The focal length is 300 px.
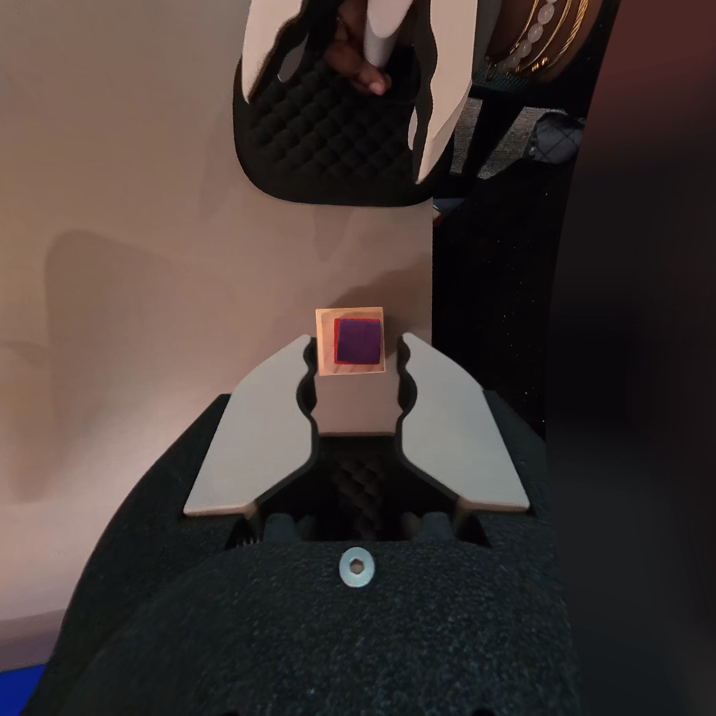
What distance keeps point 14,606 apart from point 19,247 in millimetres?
311

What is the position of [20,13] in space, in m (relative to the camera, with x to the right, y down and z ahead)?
(-0.265, -0.270, 0.236)

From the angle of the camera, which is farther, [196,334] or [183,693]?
[196,334]

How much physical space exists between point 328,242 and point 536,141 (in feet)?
1.413

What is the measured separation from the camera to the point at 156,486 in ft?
0.220

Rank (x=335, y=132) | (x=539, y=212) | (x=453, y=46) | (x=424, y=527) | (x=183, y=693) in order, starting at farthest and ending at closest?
1. (x=539, y=212)
2. (x=335, y=132)
3. (x=453, y=46)
4. (x=424, y=527)
5. (x=183, y=693)

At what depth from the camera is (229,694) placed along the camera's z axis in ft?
0.125

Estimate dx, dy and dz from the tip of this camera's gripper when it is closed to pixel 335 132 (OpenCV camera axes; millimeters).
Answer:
(-19, -176, 101)

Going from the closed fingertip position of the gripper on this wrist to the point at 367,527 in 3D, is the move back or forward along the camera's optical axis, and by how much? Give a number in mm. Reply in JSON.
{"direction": "forward", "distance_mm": 125}

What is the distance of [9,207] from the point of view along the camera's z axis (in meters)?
0.245

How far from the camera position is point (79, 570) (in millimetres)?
268

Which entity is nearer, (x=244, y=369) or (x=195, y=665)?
(x=195, y=665)

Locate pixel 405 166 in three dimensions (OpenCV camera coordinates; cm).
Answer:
(4.0, -16.1, 25.2)

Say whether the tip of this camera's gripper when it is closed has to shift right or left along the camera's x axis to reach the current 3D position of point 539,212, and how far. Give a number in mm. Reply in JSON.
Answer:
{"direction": "right", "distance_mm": 174}

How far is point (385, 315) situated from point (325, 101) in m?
0.180

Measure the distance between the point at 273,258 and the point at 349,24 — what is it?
16.4 centimetres

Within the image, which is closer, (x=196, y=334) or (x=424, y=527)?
(x=424, y=527)

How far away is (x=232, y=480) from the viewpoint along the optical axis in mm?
68

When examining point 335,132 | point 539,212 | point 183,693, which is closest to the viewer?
point 183,693

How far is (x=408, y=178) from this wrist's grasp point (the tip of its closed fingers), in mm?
185

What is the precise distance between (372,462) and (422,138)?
0.775 ft

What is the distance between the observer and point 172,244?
258mm

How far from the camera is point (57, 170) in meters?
0.246

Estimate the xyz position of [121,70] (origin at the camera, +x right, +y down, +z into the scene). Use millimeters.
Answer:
(-193, -235, 245)

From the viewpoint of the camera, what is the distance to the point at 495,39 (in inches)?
9.37

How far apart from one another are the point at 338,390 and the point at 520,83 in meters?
0.347

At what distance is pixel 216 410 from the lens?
87 mm
